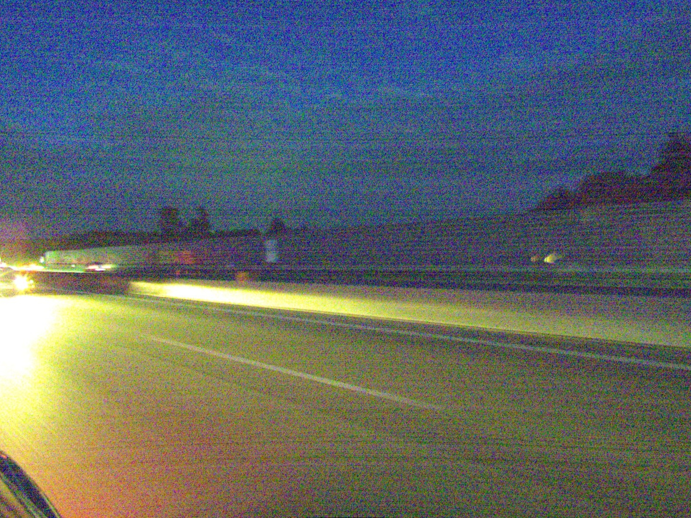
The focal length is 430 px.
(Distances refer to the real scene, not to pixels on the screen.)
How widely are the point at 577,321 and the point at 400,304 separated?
13.2 feet

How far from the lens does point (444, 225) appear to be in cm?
3152

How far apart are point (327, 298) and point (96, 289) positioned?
19.4 metres

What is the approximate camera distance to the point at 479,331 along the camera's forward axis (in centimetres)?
896

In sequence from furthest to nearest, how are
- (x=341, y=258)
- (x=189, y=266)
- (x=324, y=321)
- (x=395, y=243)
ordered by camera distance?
(x=189, y=266)
(x=341, y=258)
(x=395, y=243)
(x=324, y=321)

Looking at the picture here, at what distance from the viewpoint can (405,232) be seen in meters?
34.0

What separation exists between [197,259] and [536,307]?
54.0 meters

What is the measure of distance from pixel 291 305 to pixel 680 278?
19800 mm

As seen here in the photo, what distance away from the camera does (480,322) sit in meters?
9.04

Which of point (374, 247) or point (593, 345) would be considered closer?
point (593, 345)

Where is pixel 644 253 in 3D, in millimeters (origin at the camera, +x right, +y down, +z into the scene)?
(16247, -297, 23137)

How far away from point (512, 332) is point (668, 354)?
2543 millimetres

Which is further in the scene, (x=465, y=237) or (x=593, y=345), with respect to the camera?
(x=465, y=237)

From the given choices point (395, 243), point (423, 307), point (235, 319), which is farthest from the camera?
point (395, 243)

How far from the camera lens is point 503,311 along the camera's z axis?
8.77 meters

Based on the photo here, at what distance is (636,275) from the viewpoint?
73.1ft

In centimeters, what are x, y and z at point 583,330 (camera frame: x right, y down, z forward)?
(430, 126, 771)

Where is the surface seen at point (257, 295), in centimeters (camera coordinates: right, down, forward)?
(-300, 122, 1469)

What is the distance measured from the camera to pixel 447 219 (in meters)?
31.3

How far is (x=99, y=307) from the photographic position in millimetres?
16067

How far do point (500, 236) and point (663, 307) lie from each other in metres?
22.3

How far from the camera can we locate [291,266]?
4336 centimetres

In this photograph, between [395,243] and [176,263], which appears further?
[176,263]
